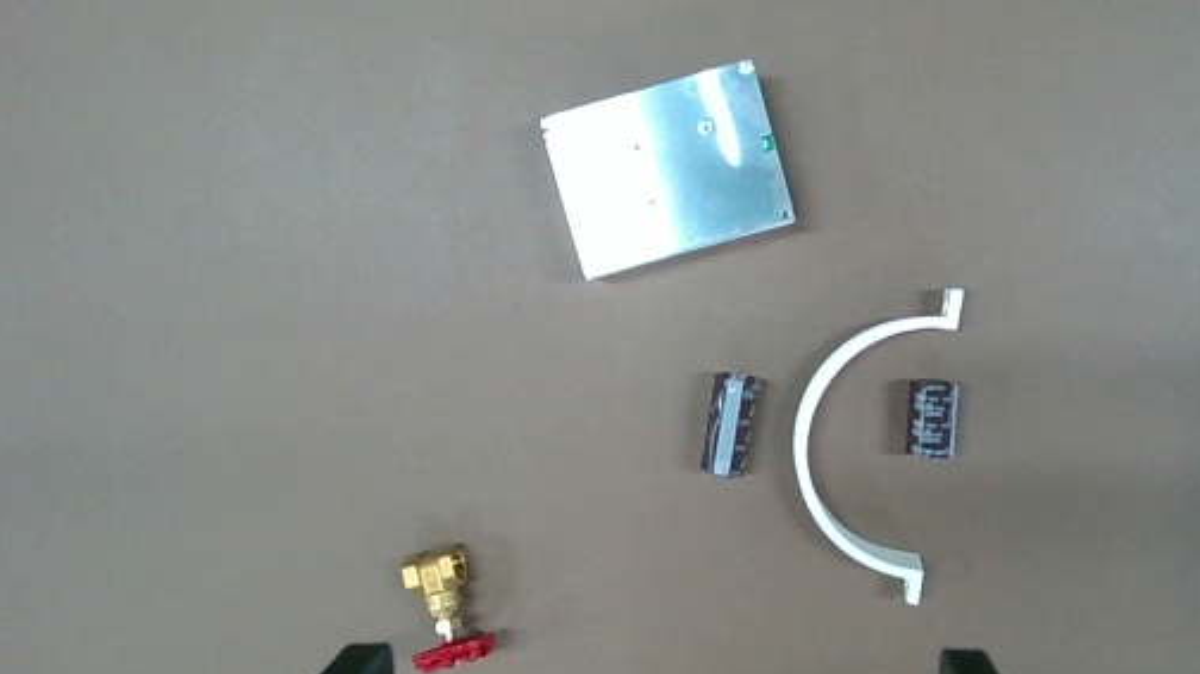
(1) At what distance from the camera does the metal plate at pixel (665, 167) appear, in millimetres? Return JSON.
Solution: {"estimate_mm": 546}
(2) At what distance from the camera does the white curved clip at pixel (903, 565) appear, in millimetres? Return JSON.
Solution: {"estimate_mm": 578}
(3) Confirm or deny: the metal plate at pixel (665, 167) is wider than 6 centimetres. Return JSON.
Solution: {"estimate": true}
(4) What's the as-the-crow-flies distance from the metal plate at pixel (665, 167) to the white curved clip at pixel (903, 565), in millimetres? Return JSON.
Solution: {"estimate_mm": 286}
